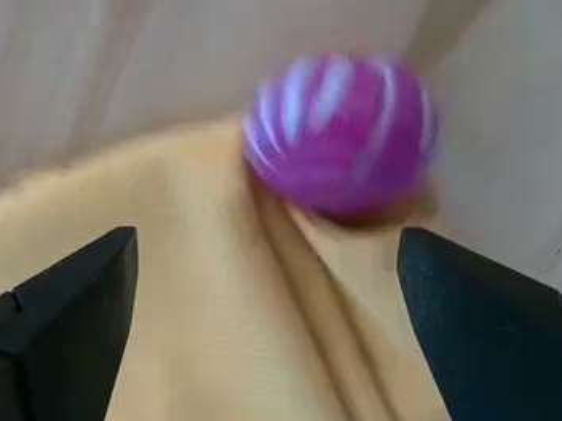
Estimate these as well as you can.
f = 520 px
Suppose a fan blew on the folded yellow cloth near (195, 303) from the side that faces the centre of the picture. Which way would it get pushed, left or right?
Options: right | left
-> left
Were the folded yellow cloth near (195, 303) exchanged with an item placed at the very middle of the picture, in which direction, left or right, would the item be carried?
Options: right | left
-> left
